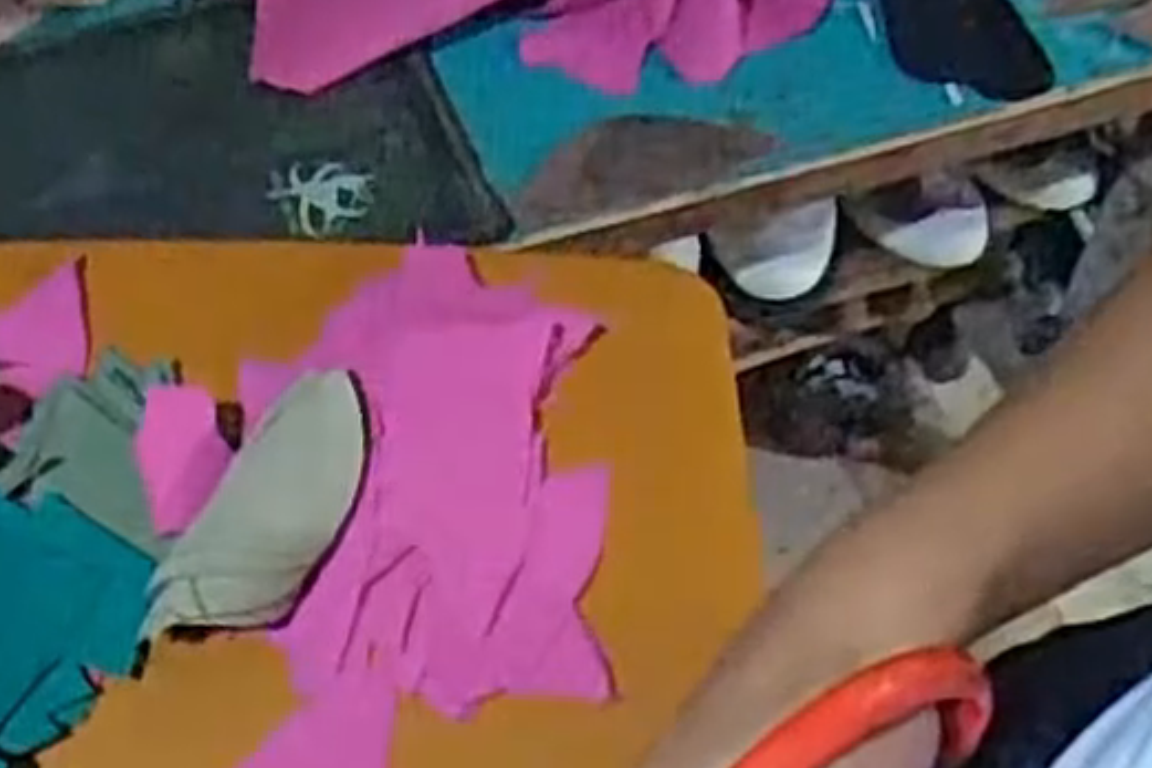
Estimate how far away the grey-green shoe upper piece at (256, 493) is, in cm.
58.8
